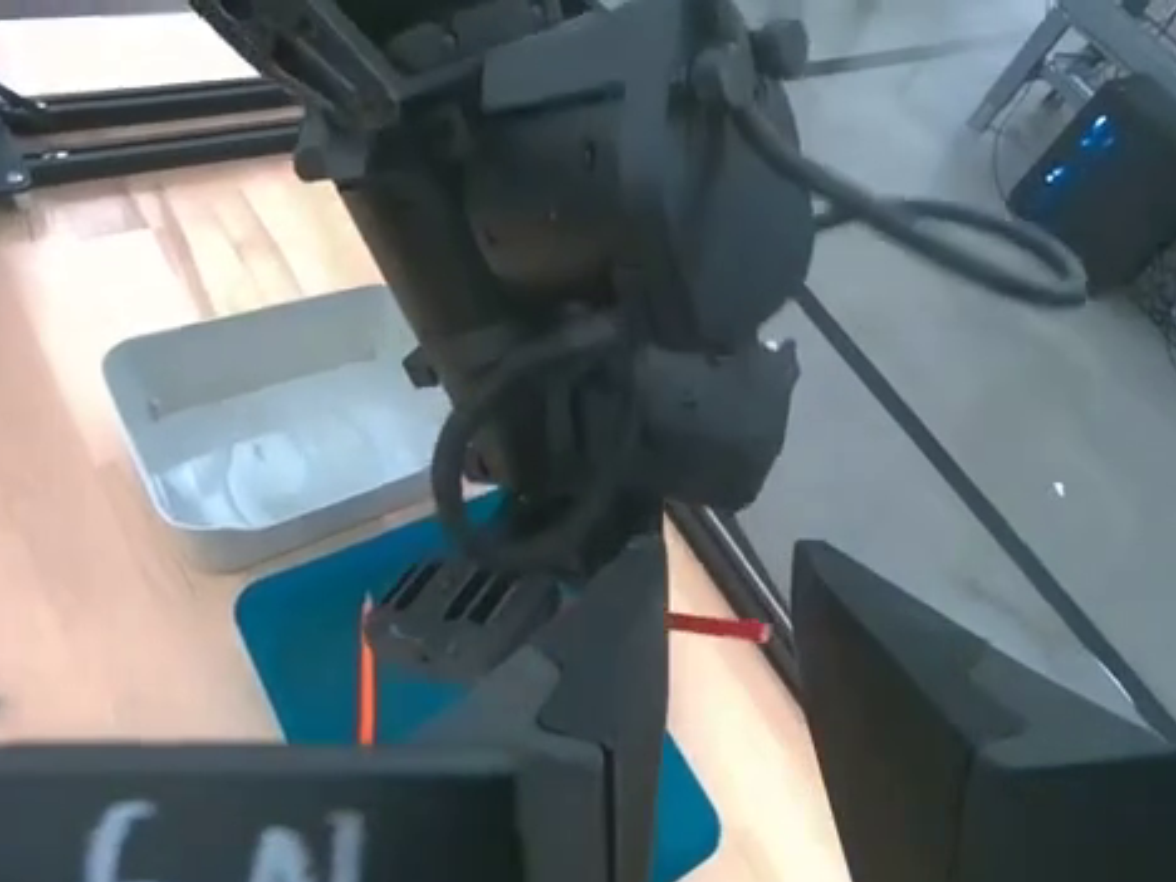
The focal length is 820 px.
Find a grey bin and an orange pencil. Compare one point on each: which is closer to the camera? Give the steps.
Grey bin: at (280, 425), depth ≈ 57.2 cm
Orange pencil: at (365, 704), depth ≈ 47.9 cm
Depths: 47.9 < 57.2
Closer to the camera: orange pencil
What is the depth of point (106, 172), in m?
0.633
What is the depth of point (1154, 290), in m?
2.661
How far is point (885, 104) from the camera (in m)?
2.868
